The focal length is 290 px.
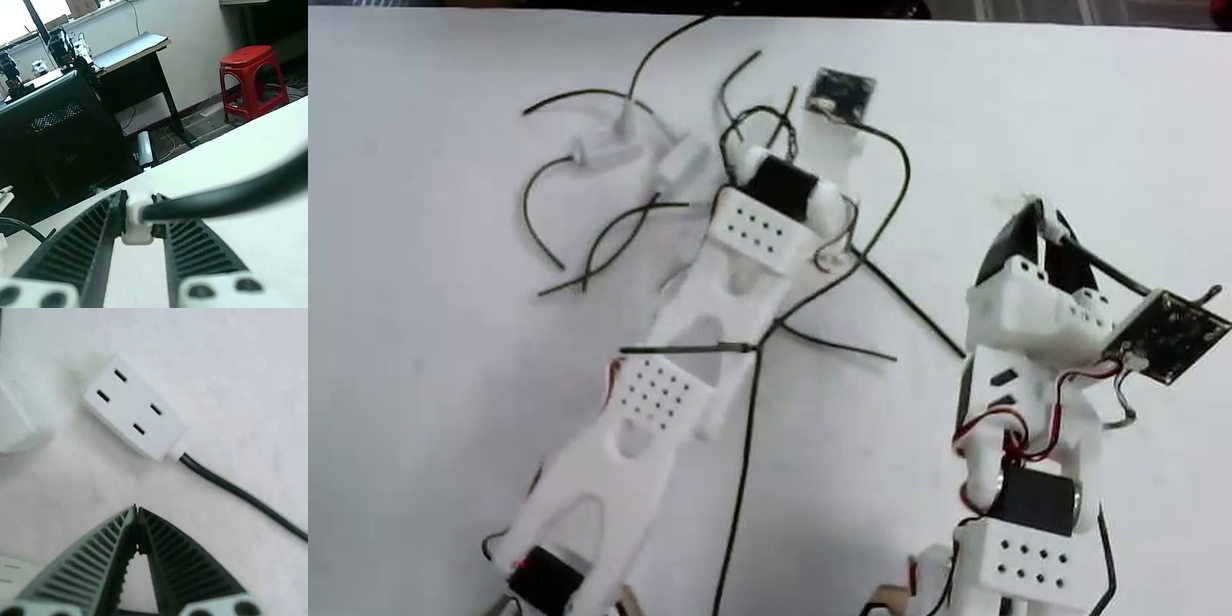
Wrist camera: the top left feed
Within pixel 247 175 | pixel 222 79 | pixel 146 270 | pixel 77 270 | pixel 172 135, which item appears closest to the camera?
pixel 77 270

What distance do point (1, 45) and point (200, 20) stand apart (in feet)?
3.994

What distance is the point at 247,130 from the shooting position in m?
0.477

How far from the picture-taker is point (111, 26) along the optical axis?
5.749ft

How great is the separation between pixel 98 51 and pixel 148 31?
0.334 meters

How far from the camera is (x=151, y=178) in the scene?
1.537ft

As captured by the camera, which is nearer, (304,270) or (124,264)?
(304,270)

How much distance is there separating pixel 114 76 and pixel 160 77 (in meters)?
0.263

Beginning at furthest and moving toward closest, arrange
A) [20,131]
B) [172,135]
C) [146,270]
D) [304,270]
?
[172,135] → [20,131] → [146,270] → [304,270]

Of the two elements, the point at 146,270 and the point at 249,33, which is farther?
the point at 249,33

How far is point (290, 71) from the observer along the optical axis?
2.048 metres

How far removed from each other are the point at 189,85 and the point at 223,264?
202.4cm

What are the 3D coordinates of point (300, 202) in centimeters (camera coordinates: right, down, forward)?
(16.1, 5.4, 32.0)

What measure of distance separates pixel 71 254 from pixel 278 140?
40.0cm

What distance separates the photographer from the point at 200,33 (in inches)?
73.75

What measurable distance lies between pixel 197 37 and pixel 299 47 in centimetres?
72.0

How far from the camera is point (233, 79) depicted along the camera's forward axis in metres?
1.918

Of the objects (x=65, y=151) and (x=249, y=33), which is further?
(x=249, y=33)

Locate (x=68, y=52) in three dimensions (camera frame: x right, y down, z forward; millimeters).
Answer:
(-305, -365, 1041)

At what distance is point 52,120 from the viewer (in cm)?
50.1

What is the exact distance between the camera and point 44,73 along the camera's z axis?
140.7cm

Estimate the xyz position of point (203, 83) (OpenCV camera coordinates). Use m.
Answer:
(0.351, -0.496, 2.046)

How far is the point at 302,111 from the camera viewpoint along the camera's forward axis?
466 millimetres
